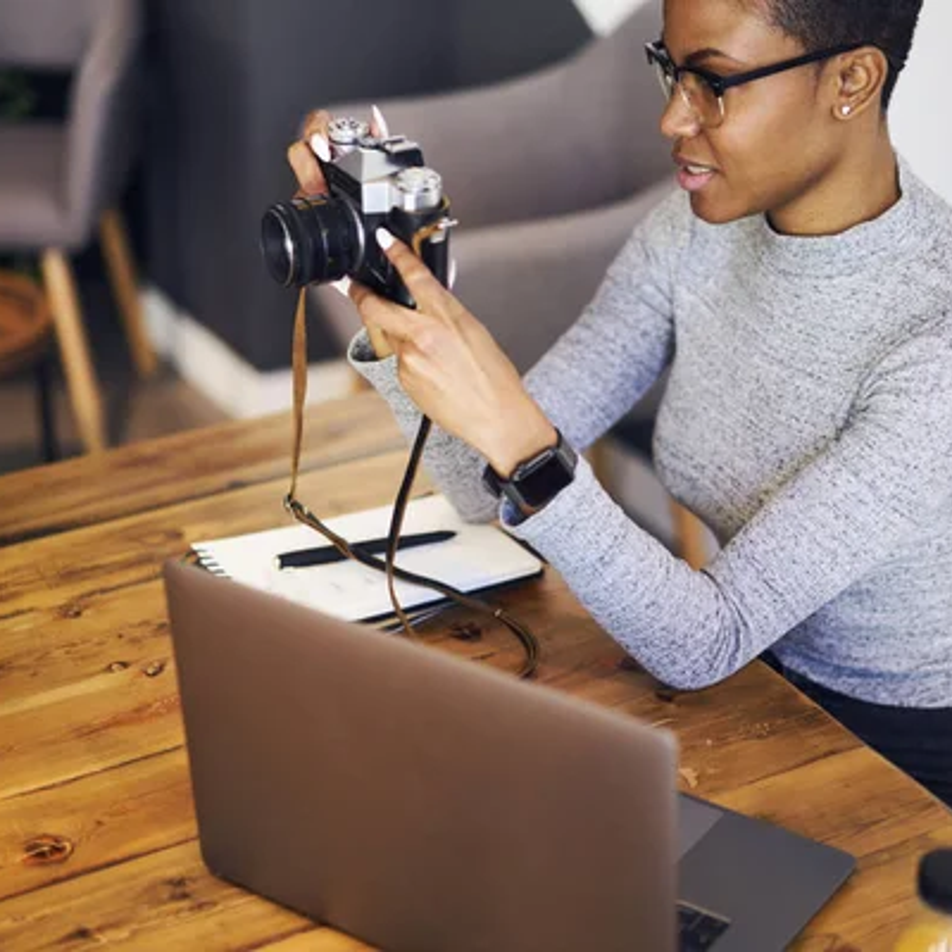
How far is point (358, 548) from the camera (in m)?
1.376
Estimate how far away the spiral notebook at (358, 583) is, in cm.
137.0
